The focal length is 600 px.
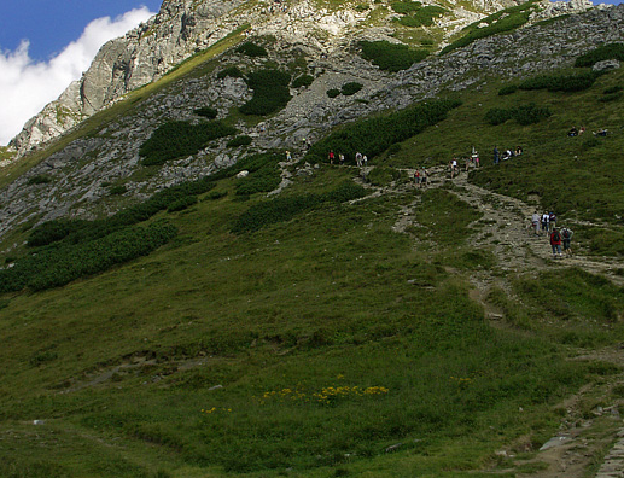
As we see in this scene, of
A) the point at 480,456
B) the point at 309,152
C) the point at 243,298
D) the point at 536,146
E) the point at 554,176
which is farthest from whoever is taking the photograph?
the point at 309,152

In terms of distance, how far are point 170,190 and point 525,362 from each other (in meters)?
50.9

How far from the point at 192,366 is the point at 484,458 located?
15999mm

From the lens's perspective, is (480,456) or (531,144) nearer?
(480,456)

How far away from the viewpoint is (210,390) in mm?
23211

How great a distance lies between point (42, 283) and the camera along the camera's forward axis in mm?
49230

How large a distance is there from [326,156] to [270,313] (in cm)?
3356

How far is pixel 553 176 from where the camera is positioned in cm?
3976

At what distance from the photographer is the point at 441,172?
48.8 m

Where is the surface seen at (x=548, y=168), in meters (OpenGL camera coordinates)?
(17.02, 5.05, -41.72)

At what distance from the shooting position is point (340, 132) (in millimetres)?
65375

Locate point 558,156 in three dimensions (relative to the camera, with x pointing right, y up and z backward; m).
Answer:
(18.59, 6.21, -43.64)

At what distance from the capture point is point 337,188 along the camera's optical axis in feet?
164

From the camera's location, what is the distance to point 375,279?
30.5 m

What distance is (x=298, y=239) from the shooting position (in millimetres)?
41468

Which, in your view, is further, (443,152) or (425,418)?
(443,152)

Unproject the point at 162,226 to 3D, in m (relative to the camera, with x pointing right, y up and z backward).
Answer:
(-12.78, 1.22, -53.28)

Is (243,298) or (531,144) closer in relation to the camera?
(243,298)

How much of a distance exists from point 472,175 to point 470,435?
3323cm

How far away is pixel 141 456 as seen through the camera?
17677 millimetres

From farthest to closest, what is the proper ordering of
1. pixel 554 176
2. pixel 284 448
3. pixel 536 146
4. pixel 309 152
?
pixel 309 152 → pixel 536 146 → pixel 554 176 → pixel 284 448

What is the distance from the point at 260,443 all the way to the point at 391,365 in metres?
6.16

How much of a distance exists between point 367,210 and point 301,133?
1163 inches
